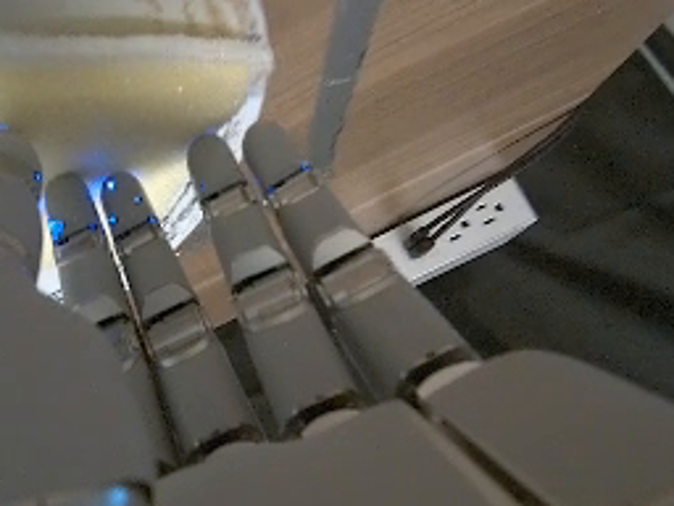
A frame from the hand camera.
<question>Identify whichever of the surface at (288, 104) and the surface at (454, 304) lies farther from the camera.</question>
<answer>The surface at (454, 304)</answer>
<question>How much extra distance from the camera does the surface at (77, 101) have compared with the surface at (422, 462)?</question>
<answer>~2.5 in</answer>
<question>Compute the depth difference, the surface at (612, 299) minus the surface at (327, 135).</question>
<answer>~13.2 in</answer>
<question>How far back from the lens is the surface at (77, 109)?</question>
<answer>~5.3 in</answer>
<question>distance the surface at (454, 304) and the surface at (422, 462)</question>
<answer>~22.3 in</answer>
